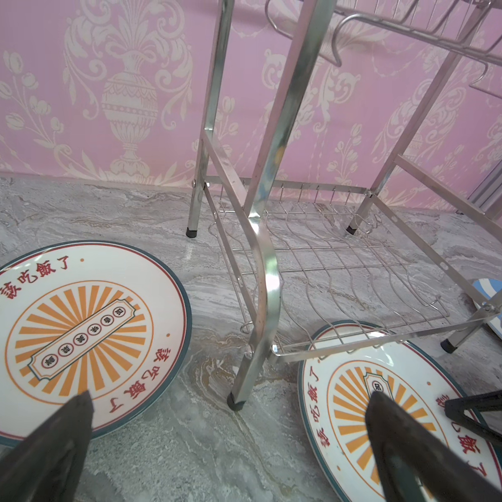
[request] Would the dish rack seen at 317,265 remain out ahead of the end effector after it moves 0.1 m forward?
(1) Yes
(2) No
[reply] 1
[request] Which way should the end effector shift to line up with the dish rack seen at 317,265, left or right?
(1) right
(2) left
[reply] 1
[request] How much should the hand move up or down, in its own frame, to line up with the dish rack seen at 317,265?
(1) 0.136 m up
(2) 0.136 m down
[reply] 2
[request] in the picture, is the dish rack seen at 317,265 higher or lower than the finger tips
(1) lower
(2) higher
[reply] 2
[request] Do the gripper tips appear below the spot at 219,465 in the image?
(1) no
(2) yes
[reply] 1
